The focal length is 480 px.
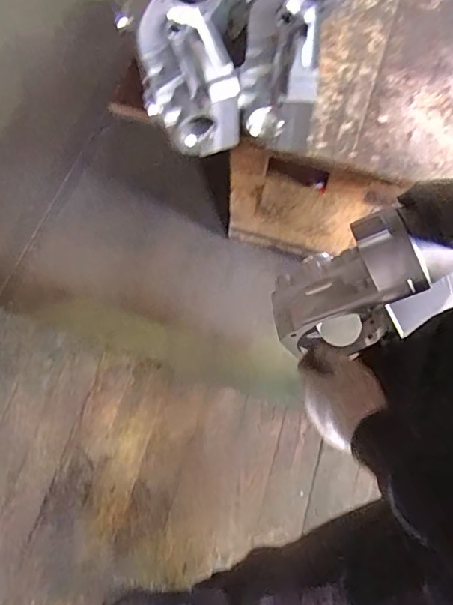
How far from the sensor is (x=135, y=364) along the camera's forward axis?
1.296 metres

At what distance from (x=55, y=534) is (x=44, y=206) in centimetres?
111.6

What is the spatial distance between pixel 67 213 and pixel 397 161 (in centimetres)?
105.7

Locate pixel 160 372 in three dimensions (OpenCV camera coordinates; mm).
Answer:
(-181, 180, 1274)

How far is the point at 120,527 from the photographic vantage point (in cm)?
113.9

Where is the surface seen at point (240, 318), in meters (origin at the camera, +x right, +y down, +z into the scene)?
(0.036, 0.040, 1.480)

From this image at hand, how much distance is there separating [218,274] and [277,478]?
62.2 centimetres

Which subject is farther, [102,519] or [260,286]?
[260,286]

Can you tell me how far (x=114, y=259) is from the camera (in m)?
1.645

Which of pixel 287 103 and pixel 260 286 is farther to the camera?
pixel 260 286

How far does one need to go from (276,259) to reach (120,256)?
55.2 centimetres

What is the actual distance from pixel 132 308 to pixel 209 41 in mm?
816

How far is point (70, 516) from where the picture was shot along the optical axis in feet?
3.763

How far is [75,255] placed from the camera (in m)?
1.595

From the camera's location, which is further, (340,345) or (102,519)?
(102,519)

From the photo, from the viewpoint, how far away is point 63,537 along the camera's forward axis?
44.73 inches

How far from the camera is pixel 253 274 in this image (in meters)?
1.506

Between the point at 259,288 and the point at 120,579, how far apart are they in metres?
0.845

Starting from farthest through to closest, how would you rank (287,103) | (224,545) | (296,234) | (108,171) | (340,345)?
(108,171) → (296,234) → (224,545) → (340,345) → (287,103)

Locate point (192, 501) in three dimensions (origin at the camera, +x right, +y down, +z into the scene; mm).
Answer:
(-87, 470, 1178)

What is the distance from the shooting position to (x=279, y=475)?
1.197 metres

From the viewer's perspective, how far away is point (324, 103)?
1.101 meters

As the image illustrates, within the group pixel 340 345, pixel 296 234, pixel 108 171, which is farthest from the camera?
pixel 108 171
